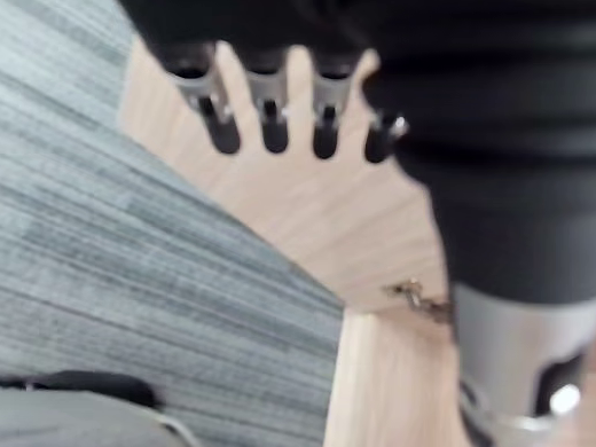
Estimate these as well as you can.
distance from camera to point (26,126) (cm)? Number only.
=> 43.4
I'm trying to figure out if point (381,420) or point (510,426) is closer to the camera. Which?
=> point (510,426)
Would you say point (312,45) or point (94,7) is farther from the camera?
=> point (94,7)
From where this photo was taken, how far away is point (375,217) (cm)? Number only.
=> 34.6
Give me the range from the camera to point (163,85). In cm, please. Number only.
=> 33.0
